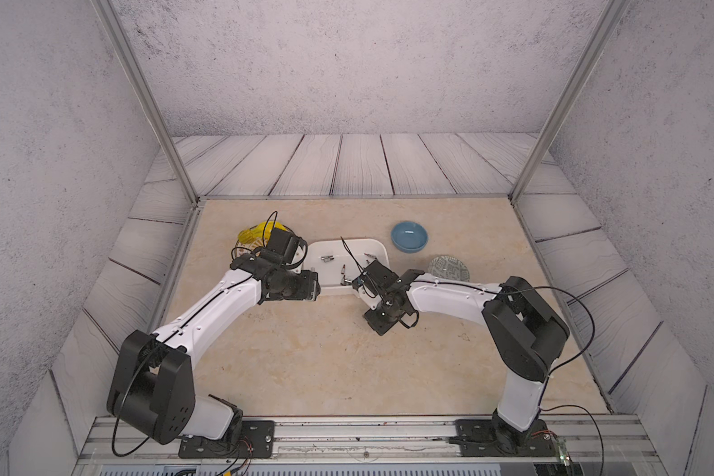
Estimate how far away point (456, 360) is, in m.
0.858
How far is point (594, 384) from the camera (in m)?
0.825
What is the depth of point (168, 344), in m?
0.444
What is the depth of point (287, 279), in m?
0.712
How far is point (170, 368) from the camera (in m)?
0.415
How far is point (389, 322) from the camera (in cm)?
81.5
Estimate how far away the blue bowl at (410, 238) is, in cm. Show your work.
Edges: (391, 238), (428, 238)
True size ≈ 11.5 cm
Apparent size = 428 - 391 = 37 px
Focal length ≈ 340 px
Distance = focal length * true size / apparent size = 340 * 11.5 / 37 = 105.7 cm
